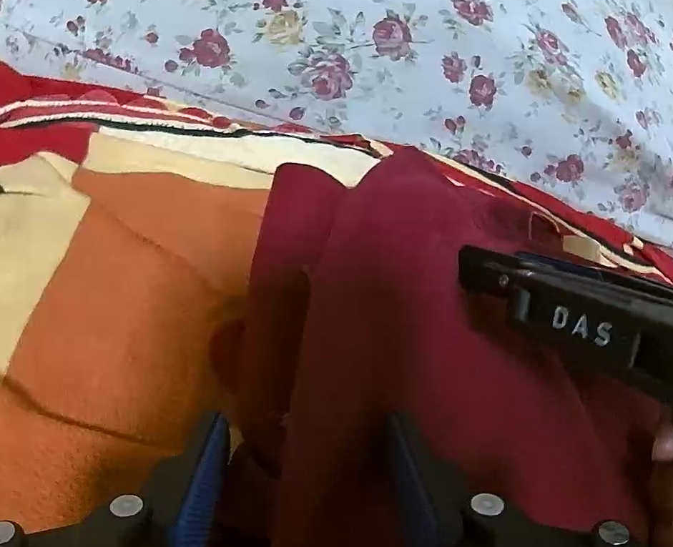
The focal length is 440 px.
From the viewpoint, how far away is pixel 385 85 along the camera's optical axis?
0.861 feet

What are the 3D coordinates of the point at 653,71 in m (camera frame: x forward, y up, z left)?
(0.268, 0.173, -0.266)

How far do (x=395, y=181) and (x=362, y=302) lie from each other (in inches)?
2.45

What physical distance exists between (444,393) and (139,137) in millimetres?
220

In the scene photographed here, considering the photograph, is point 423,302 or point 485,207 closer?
point 423,302

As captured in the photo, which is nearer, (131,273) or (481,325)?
(481,325)

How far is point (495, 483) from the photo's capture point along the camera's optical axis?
11.6 cm

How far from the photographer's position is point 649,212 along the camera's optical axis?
12.23 inches

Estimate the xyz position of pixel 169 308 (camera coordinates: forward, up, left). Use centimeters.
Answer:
(15.7, -1.3, 6.3)

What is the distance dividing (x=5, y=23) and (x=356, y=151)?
0.274 metres

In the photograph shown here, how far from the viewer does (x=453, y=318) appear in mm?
137

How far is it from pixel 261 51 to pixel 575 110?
21.6 cm

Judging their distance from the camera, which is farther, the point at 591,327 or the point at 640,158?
the point at 640,158

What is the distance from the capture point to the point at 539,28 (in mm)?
250

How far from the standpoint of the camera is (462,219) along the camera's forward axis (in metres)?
0.171

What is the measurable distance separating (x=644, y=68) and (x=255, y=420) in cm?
37.9

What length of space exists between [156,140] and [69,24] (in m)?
0.118

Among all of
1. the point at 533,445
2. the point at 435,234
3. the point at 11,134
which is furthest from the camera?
the point at 11,134

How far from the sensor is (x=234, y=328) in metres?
0.159

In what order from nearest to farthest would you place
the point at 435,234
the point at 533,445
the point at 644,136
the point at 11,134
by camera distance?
the point at 533,445, the point at 435,234, the point at 11,134, the point at 644,136

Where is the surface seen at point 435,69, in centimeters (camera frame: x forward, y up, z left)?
(25.8, 13.2, -6.5)

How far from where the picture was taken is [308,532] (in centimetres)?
9.6

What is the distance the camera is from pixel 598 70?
260mm
